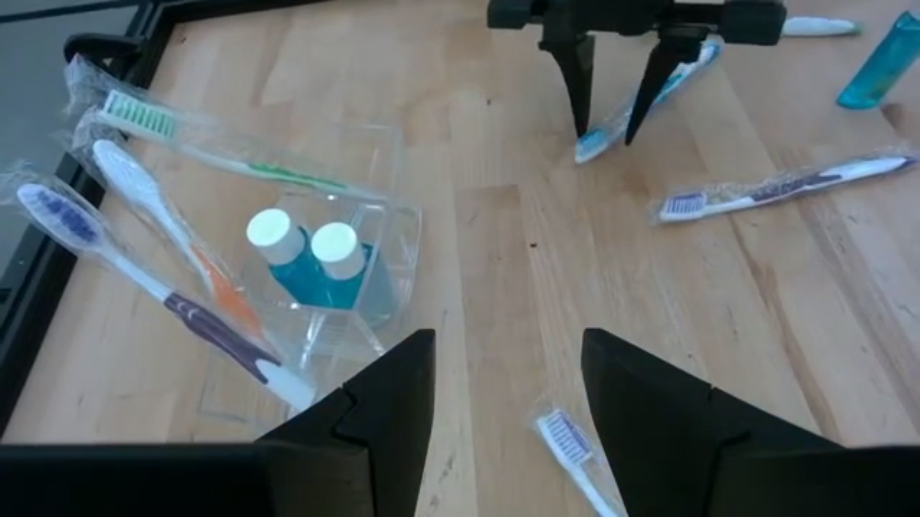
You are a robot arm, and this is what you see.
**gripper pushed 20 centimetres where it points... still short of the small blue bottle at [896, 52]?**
yes

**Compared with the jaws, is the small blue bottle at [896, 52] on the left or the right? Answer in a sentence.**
To line up with the small blue bottle at [896, 52], the gripper must shift right.

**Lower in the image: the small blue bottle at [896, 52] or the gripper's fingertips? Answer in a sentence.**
The gripper's fingertips are lower in the image.

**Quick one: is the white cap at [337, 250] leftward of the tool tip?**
yes

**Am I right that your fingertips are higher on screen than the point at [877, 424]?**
Yes.

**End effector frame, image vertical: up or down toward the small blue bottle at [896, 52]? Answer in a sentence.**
For the jaws to point directly at the small blue bottle at [896, 52], the camera frame direction is up.

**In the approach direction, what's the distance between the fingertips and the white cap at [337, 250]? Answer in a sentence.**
Projected onto the approach axis, the distance from the fingertips to the white cap at [337, 250] comes to 11.3 centimetres.

